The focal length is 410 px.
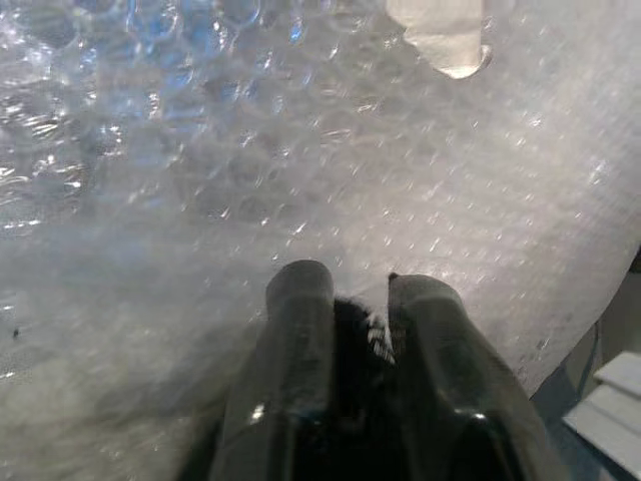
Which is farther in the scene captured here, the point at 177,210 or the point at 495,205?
the point at 495,205

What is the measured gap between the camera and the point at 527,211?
0.153 metres

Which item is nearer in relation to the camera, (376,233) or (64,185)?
(64,185)

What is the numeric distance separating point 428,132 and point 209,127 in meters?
0.062

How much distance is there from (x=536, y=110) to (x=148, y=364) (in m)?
0.142

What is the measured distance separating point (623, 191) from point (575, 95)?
7.8 centimetres

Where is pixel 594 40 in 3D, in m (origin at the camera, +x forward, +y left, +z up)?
(0.136, -0.091, 0.066)

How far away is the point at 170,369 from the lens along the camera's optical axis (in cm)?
10.0

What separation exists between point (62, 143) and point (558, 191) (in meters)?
0.167

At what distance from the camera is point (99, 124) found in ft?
0.252

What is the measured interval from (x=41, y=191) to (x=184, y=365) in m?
0.052

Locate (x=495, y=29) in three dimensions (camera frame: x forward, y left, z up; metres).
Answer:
(0.113, -0.048, 0.058)

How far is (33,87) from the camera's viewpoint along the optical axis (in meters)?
0.069

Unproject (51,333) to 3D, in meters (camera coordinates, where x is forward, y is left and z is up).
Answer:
(0.084, 0.056, -0.020)

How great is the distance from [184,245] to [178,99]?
3.1cm

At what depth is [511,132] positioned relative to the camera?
13.6 cm

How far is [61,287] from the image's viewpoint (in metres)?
0.082

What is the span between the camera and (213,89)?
8.4cm

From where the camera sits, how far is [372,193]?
0.114 metres

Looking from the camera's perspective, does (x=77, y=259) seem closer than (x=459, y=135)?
Yes

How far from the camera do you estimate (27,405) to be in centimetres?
8.6
